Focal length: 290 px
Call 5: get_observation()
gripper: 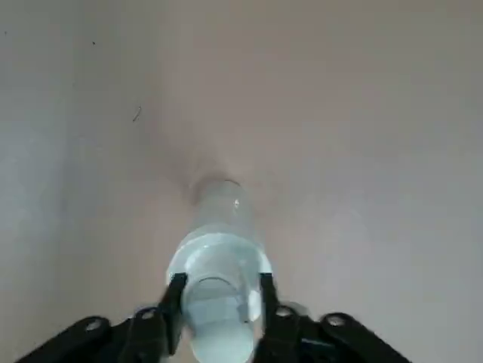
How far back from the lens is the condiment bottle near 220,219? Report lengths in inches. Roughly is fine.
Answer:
8 inches
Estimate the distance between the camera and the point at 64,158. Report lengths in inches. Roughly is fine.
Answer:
14 inches
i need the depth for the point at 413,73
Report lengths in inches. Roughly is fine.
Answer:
14 inches
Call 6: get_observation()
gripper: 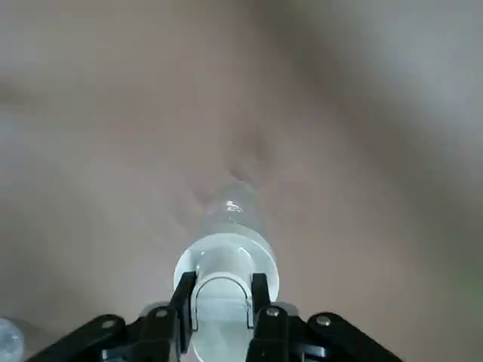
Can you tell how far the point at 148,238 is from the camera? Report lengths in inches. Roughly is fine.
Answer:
18 inches
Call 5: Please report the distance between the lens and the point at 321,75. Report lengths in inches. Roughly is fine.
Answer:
14 inches
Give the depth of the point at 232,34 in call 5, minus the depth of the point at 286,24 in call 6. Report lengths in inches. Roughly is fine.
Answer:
-3 inches
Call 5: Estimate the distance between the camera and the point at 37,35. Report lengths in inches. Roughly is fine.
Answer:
14 inches
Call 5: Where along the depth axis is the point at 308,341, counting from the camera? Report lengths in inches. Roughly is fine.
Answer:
4 inches
